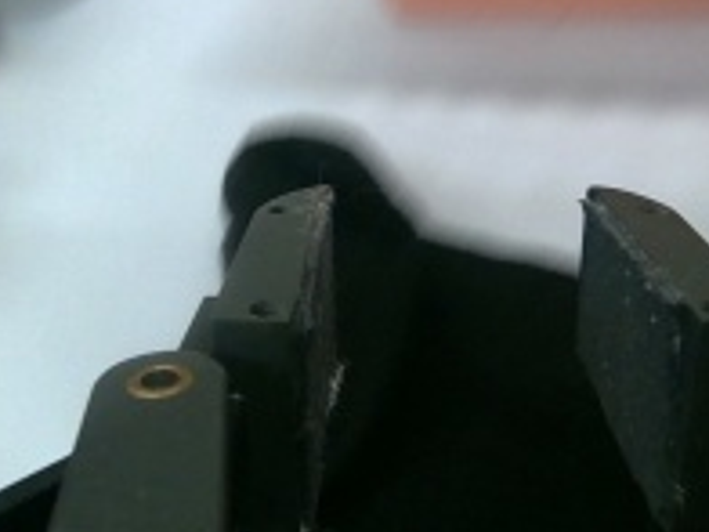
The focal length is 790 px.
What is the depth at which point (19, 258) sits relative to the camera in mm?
198

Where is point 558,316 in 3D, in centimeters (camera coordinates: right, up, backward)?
(3.3, -0.8, -12.7)

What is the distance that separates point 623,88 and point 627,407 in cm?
10.4

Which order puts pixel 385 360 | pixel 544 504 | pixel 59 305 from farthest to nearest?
1. pixel 59 305
2. pixel 385 360
3. pixel 544 504

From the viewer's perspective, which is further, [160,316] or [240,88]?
[240,88]

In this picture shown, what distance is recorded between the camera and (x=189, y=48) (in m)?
0.230

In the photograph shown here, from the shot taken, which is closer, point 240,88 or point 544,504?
point 544,504

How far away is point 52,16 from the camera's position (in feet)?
0.875

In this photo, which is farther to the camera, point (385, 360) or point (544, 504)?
point (385, 360)

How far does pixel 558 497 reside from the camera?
0.323 ft

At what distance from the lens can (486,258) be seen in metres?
0.146

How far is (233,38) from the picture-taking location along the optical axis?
8.94 inches

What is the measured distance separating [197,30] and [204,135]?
0.050 m

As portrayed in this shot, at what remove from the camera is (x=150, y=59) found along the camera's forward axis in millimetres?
233

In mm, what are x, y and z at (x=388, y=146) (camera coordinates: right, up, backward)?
(8, 28, -180)

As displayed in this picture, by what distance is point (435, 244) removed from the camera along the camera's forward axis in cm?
15.3

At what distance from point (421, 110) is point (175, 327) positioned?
0.245 ft

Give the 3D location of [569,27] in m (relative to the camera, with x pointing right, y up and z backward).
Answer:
(0.052, 0.058, -0.185)

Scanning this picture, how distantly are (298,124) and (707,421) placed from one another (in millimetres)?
139

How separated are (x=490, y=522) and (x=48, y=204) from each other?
151 millimetres

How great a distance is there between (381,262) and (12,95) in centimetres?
15.3

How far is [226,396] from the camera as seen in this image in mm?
69

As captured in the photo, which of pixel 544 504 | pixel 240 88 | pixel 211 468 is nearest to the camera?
pixel 211 468
